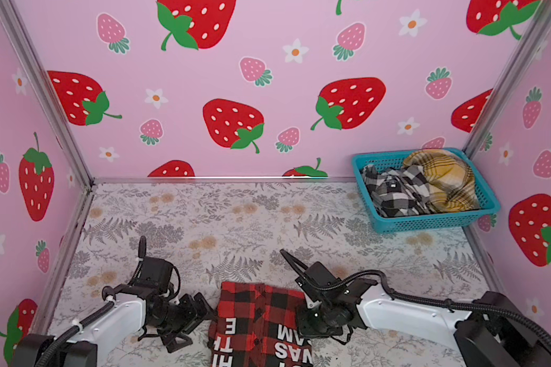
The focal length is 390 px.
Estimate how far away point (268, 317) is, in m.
0.891
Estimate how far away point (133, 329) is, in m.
0.617
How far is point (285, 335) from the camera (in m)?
0.875
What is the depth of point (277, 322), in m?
0.885
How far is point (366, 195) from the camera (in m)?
1.065
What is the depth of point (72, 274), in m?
1.020
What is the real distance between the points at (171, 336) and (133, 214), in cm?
47.0
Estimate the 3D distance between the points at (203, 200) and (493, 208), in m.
0.815
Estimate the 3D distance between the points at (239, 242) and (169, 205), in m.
0.256
